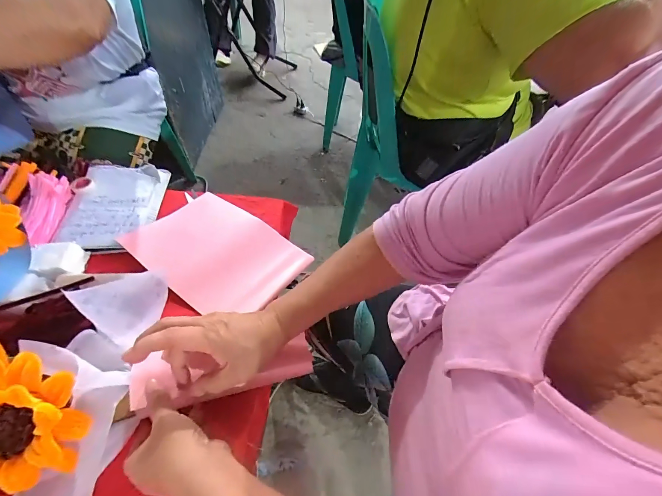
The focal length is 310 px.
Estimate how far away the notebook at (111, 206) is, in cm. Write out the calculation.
Endpoints: (53, 241), (170, 173)
True size ≈ 23.3 cm
Apparent size = √((170 − 53)² + (241 − 173)²) = 135 px
Distance = focal length × true size ÷ apparent size = 310 × 23.3 ÷ 135 = 53.5 cm
